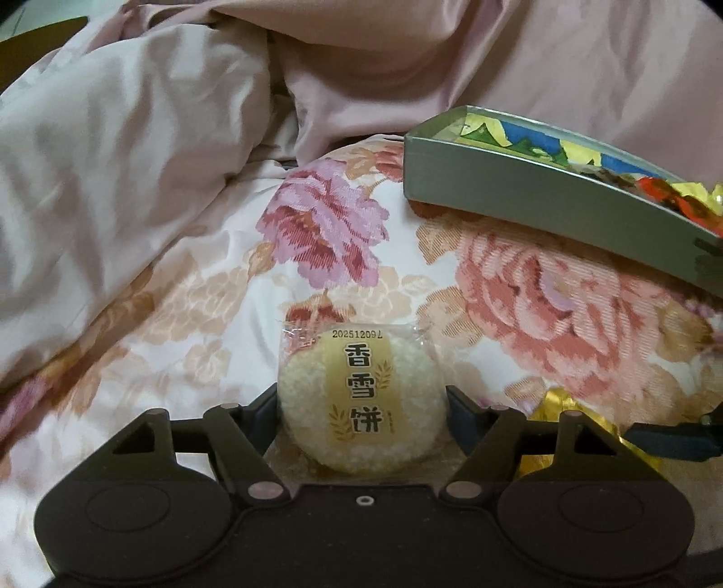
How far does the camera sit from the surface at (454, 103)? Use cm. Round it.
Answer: Approximately 34 cm.
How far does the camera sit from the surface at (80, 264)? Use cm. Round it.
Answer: Approximately 14 cm.
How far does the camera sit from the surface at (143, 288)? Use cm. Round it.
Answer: Approximately 19 cm.
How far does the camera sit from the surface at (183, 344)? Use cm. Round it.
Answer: Approximately 19 cm.
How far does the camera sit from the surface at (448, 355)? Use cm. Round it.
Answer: Approximately 18 cm.
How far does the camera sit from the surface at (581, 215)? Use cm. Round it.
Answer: Approximately 14 cm.
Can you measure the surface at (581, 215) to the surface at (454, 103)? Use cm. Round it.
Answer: Close to 28 cm.
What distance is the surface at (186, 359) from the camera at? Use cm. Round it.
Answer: The surface at (186, 359) sits about 18 cm away.
